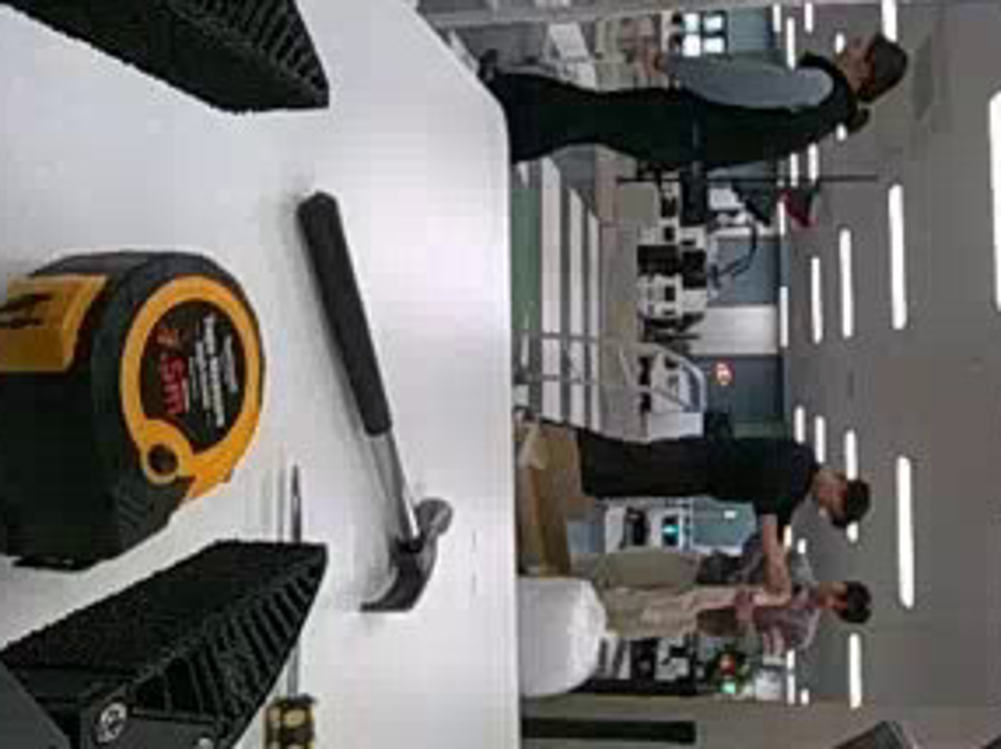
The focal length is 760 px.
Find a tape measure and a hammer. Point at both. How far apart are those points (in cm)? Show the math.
Tape measure: pixel (120, 362), depth ≈ 19.8 cm
Hammer: pixel (421, 519), depth ≈ 49.2 cm
Gap across the image ≈ 11.7 cm
Depth gap = 49.2 − 19.8 = 29.4 cm
Straight-line distance = √(gap across the image² + depth gap²) = √(11.7² + 29.4²) = 31.6 cm
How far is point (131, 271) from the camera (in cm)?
20.5
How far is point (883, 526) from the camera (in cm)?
741.7
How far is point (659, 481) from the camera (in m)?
3.62
